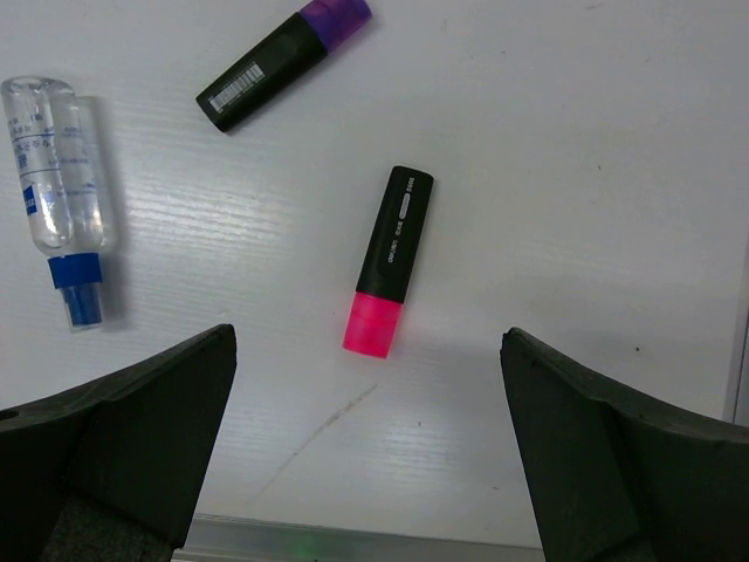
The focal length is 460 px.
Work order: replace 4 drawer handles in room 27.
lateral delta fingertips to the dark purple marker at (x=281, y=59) 2 inches left
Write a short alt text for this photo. Two highlighters and a clear bottle with a blue neck lie on a white surface in front of a dark gripper.
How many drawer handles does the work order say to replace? The work order says to replace 4 drawer handles.
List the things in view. Pink and black highlighter, purple and black highlighter, clear bottle, white surface, gripper fingers
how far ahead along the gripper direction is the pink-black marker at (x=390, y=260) about 3 inches
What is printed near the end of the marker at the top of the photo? It has a white barcode printed near its end.
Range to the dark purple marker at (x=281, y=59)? about 10 inches
